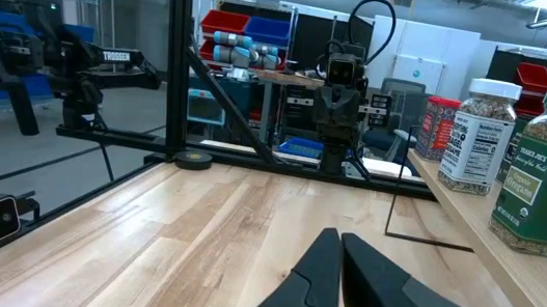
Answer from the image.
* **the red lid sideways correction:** 15.8 cm to the right
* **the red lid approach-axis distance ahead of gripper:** 34.9 cm
